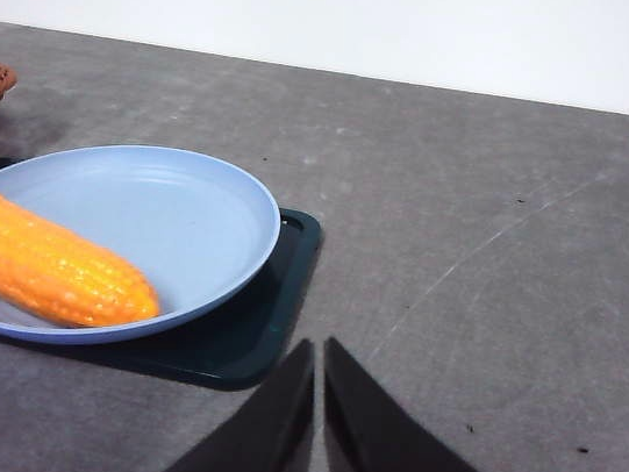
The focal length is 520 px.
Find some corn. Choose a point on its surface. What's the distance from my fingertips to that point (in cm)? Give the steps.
Where the fingertips would meet: at (320, 353), depth ≈ 12.3 cm
Corn: at (26, 258), depth ≈ 25.9 cm
Forward = object depth - fingertip depth = 25.9 - 12.3 = 13.6 cm
Right of the fingertips ≈ -14.3 cm
Down from the fingertips ≈ -1.4 cm
Straight-line distance = √(forward² + right² + down²) = √(13.6² + (-14.3)² + (-1.4)²) = 19.8 cm
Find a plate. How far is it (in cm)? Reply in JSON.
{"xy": [184, 214], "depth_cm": 36.5}
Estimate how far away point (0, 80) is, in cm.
40.5
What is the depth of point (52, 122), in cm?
49.2
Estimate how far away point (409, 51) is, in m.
0.680
